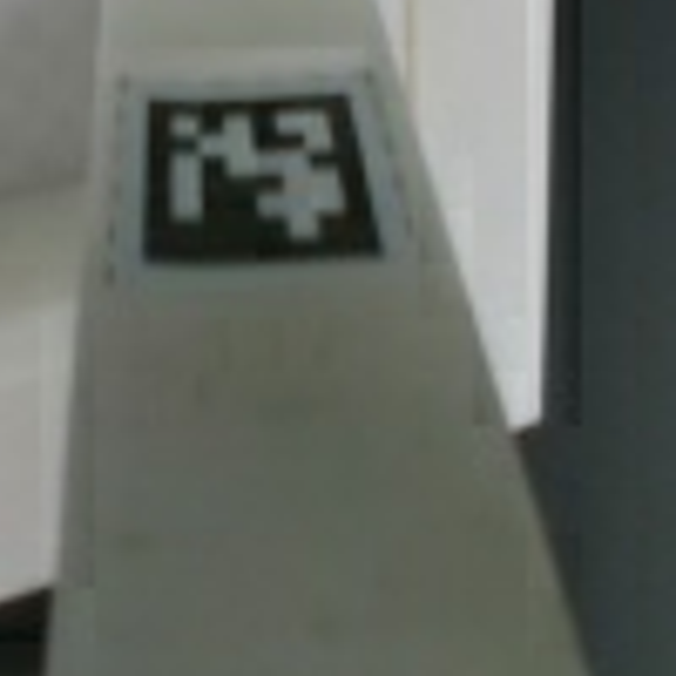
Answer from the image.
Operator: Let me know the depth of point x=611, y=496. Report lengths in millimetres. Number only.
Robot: 222
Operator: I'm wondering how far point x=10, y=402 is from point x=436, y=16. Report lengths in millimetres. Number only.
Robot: 71
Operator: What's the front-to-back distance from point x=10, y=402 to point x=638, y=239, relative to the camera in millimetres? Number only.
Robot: 50
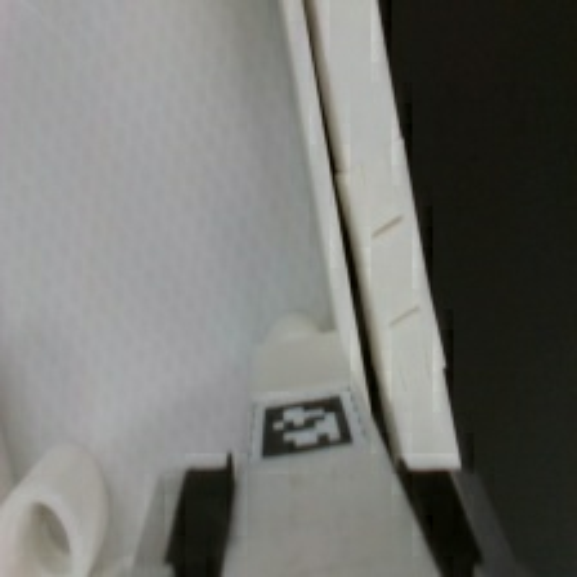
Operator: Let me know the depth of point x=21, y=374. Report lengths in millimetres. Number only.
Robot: 166
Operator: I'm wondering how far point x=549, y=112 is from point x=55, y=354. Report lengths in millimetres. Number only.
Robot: 208
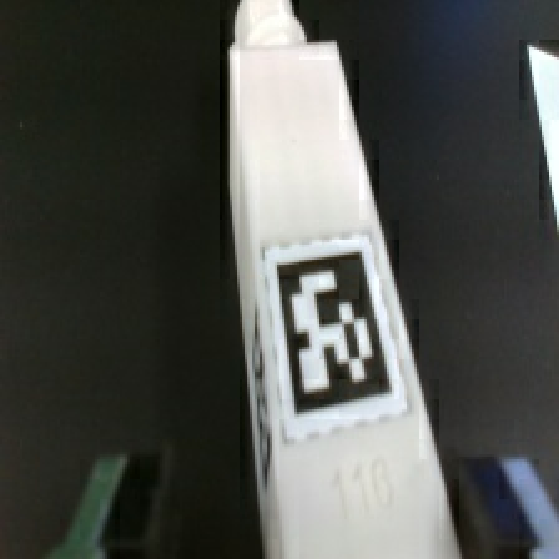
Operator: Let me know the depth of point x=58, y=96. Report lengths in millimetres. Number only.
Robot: 137
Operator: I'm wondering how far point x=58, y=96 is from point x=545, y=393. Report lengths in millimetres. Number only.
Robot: 167
